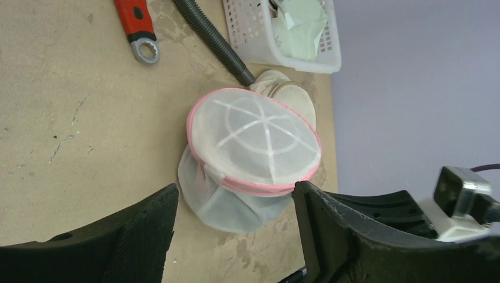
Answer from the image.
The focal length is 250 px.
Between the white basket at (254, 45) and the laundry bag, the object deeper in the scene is the white basket.
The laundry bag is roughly 6 in across.
